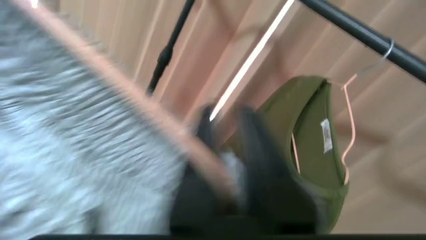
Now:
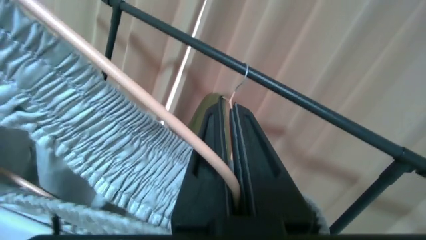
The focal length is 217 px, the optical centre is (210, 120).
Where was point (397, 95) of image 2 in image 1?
out of view
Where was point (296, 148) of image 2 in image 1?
[390, 164]
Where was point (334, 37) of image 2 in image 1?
out of view
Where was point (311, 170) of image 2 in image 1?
[400, 195]
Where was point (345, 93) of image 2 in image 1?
out of view
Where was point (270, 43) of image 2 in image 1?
[407, 21]
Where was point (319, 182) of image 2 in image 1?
[406, 212]
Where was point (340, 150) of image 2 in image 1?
out of view
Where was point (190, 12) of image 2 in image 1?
out of view
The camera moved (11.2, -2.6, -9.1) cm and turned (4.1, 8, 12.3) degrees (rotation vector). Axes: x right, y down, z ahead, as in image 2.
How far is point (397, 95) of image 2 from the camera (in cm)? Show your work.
In image 1: out of view, so can't triangulate
Depth by eye ≈ 51.6 cm
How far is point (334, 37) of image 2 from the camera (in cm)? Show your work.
In image 1: out of view, so can't triangulate
Depth by eye ≈ 51.1 cm
